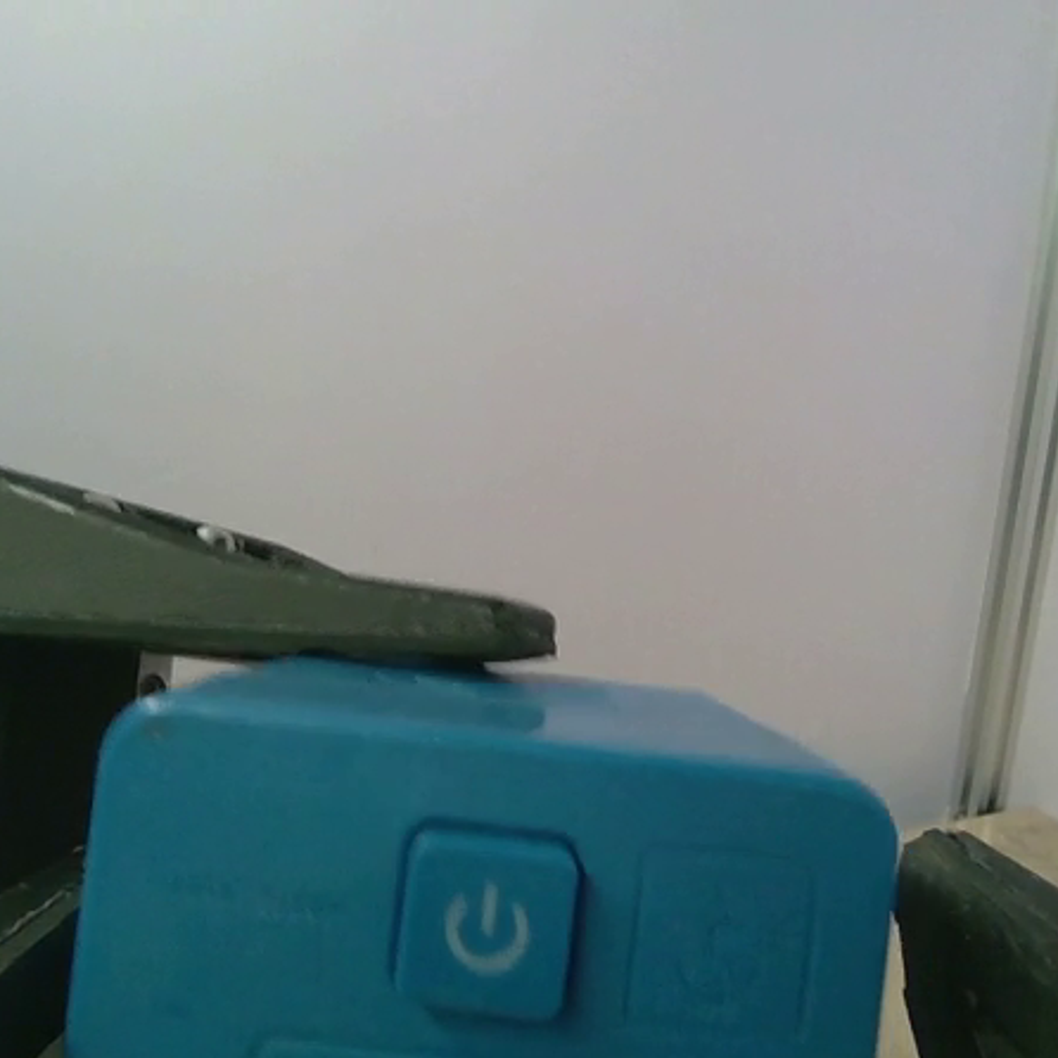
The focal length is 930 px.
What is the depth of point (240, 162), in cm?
48.2
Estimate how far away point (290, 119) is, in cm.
48.4
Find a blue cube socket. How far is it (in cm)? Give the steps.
Pixel: (399, 902)
Edges: (84, 899), (890, 899)
Size in pixels = 890 - 84 = 806 px
True size ~ 5.6 cm
Depth = focal length * true size / size in pixels = 930 * 5.6 / 806 = 6.5 cm
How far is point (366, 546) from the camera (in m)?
0.555
